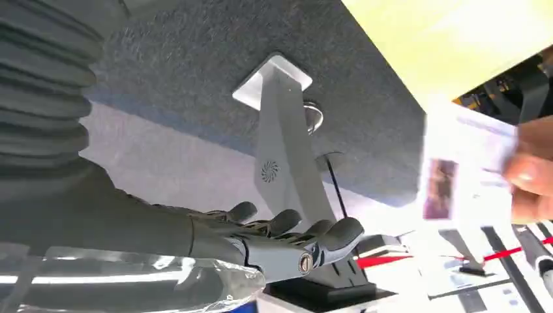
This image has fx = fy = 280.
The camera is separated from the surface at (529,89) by 66.8cm.
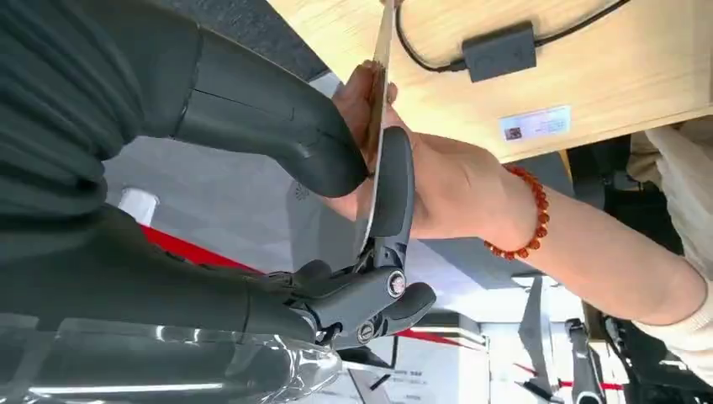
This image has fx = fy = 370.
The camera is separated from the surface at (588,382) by 143.1cm.
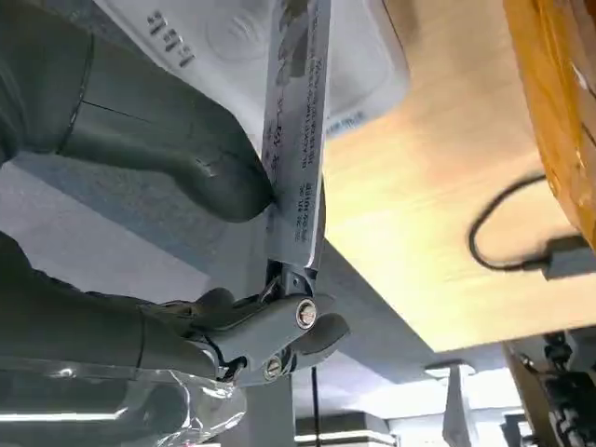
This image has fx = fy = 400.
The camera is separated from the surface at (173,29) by 14.7cm.
